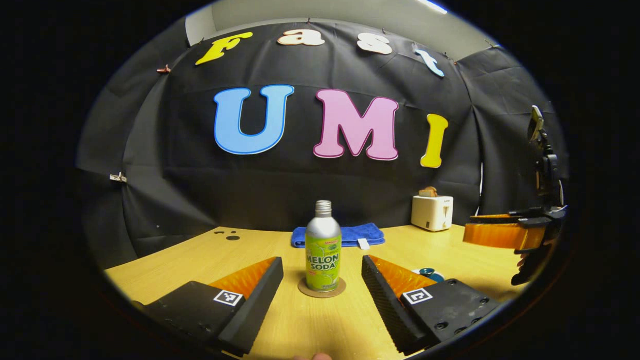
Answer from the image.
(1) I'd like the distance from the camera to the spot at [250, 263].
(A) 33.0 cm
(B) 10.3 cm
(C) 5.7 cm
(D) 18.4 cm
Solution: A
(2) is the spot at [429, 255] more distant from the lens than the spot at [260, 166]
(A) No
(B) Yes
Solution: A
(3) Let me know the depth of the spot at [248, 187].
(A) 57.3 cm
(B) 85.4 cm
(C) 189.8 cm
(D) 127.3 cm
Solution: A
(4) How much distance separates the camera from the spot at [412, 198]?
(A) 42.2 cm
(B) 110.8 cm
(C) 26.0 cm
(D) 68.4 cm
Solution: D
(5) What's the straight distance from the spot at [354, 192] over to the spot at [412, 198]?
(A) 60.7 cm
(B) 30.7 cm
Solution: B
